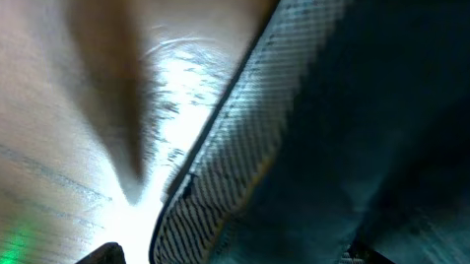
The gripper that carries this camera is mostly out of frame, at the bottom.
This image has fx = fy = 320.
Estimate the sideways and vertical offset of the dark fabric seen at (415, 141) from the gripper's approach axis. Right: 0.051 m, up: 0.035 m.
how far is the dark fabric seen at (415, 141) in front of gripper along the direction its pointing 0.008 m.
